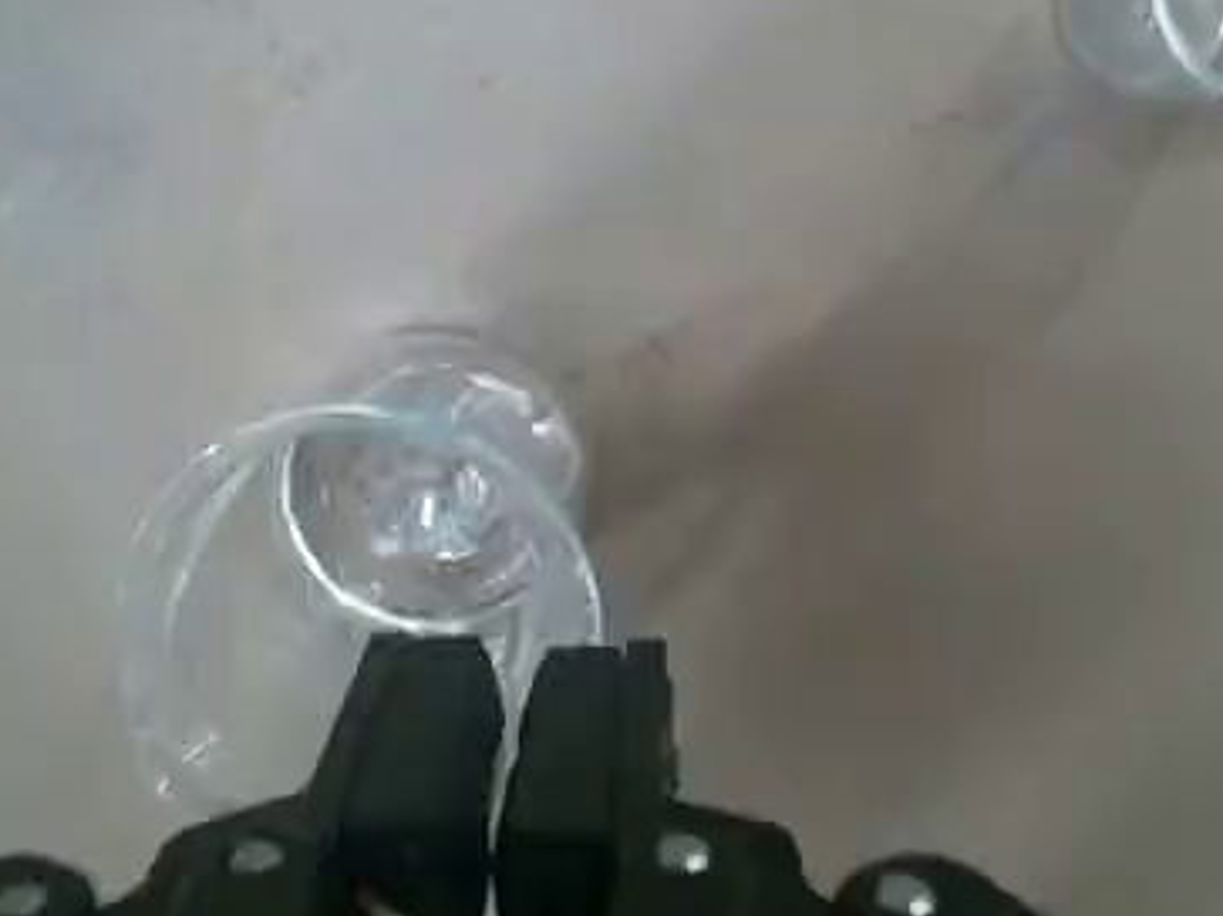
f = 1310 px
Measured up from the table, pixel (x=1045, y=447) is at 0 mm.
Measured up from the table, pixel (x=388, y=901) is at 192 mm.
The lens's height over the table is 294 mm.
